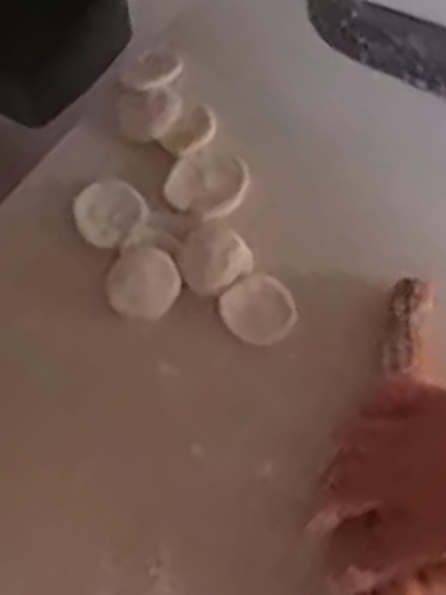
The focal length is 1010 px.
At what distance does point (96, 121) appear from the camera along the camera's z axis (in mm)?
565

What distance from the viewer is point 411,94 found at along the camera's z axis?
581mm

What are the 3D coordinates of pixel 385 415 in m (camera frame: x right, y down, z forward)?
(0.074, 0.053, 0.471)

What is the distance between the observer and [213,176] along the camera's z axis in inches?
22.00

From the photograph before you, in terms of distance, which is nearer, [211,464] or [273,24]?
[211,464]

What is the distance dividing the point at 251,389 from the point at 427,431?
0.104 metres

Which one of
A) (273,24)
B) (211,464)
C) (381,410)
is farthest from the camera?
(273,24)

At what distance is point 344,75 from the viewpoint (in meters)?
0.592

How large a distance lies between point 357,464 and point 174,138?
0.209m

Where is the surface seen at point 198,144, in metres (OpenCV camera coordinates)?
(-0.014, -0.086, 0.562)

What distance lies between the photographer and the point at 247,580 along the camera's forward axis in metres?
0.512

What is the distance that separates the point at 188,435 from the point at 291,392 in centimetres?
5.8

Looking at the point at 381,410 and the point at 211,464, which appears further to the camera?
the point at 211,464

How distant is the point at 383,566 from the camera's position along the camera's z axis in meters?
0.472

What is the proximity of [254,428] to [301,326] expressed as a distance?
0.058 meters

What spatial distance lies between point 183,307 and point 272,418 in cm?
7.4

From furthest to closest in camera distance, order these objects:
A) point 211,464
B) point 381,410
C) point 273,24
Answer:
point 273,24 → point 211,464 → point 381,410

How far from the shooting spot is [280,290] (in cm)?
53.8

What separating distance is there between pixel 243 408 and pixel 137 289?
0.083 meters

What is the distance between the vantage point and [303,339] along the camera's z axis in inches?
21.16

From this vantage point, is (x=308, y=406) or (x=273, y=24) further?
(x=273, y=24)

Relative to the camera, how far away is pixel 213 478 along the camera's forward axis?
52.4 cm

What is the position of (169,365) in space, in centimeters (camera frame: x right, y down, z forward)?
(-2.8, 3.5, 53.4)
